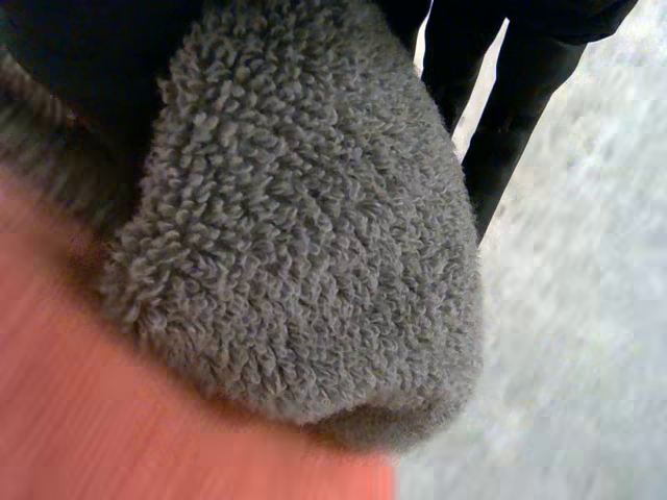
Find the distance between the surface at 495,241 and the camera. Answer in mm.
Depth: 511 mm.
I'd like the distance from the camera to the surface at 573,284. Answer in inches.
19.6 in.
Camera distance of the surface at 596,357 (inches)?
Approximately 18.9 in.
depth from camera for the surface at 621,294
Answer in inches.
Approximately 19.5 in.
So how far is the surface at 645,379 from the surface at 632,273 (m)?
approx 0.125 m
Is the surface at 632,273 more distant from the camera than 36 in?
No.
